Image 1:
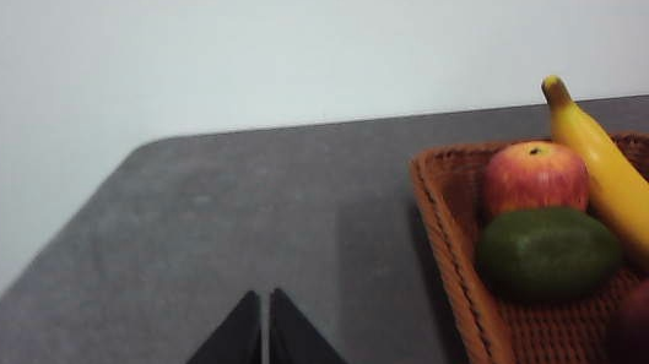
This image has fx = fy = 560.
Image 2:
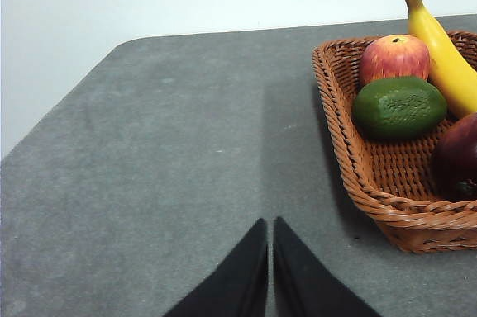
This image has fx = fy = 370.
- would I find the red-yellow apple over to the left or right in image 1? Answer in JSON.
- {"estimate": "right"}
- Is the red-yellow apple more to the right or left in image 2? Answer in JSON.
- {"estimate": "right"}
